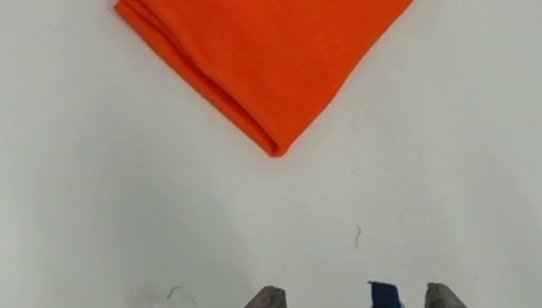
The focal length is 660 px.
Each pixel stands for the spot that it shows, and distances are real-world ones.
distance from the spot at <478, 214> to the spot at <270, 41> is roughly 209 mm
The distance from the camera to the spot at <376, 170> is 479 mm.
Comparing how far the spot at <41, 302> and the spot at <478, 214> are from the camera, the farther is the spot at <478, 214>.
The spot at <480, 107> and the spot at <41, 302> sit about 376 mm from each other.
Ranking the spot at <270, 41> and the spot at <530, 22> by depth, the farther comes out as the spot at <530, 22>.
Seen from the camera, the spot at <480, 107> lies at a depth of 551 mm.
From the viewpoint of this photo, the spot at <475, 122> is 542 mm away.
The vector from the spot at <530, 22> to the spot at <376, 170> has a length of 269 mm.
